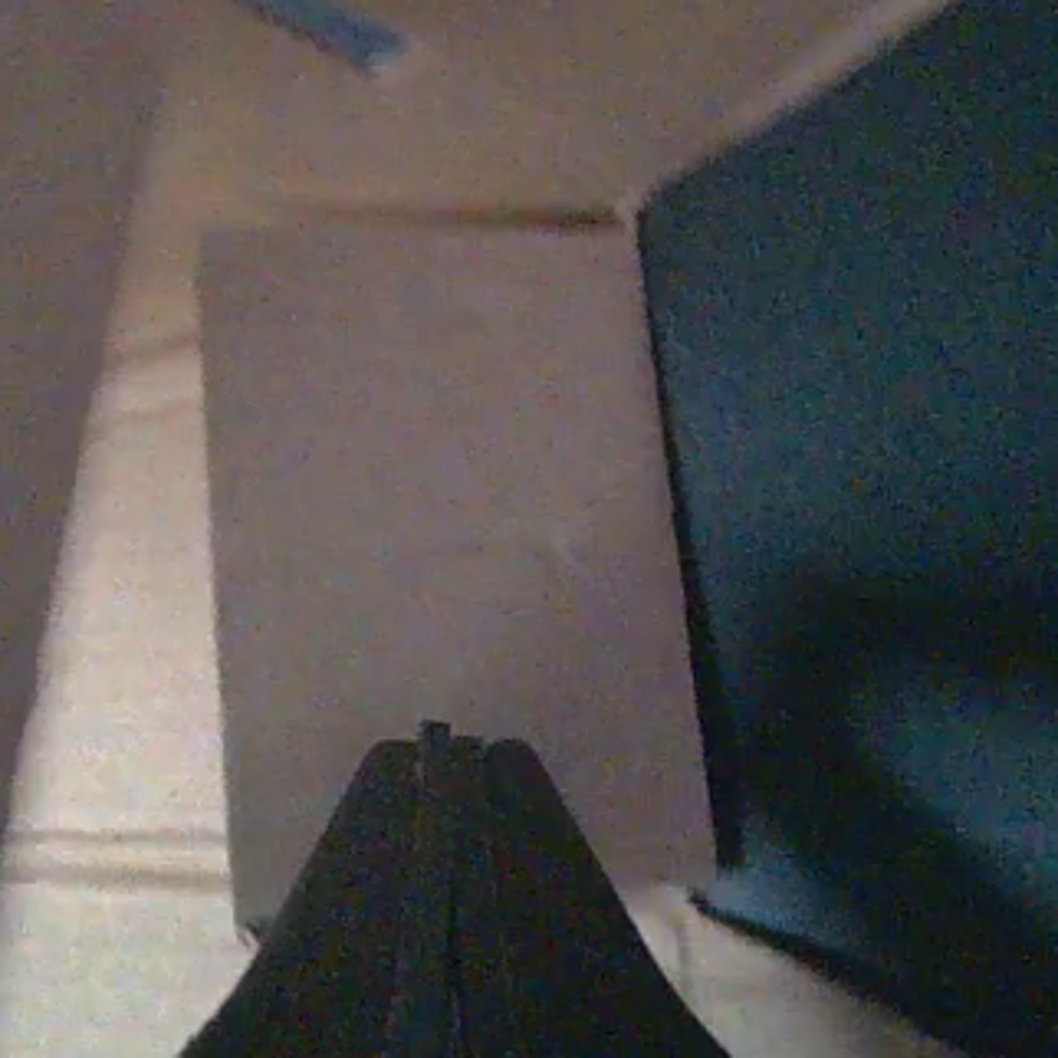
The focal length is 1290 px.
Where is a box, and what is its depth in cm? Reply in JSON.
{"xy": [432, 520], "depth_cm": 11.1}
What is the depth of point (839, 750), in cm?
10.2
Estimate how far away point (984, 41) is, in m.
0.100
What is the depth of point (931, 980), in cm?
9.6
